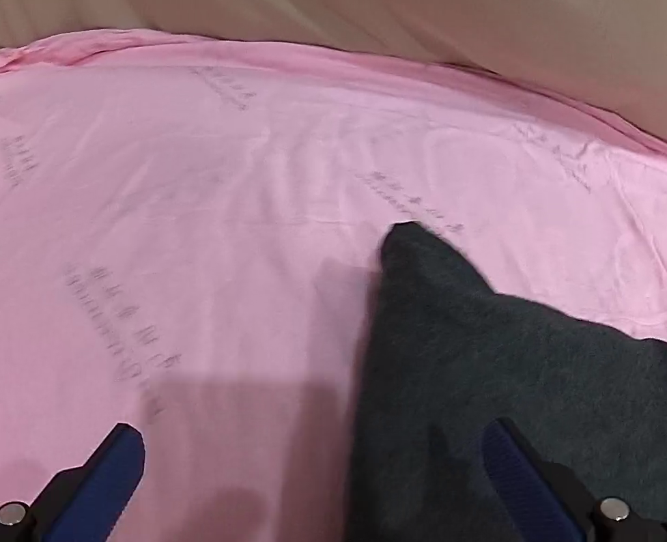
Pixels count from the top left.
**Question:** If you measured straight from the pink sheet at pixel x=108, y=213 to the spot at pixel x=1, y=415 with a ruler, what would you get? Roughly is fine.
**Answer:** About 0.15m, straight-line.

